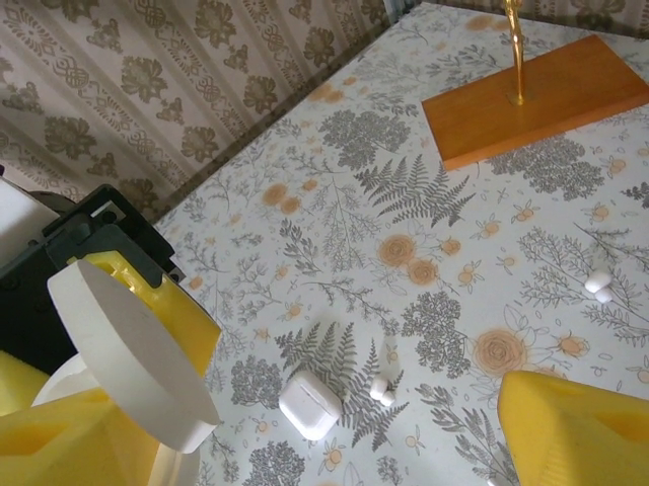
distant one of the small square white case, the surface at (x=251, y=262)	The surface at (x=251, y=262)
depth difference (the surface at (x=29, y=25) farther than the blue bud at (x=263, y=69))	Blue bud not visible
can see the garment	No
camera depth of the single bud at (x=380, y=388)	344 mm
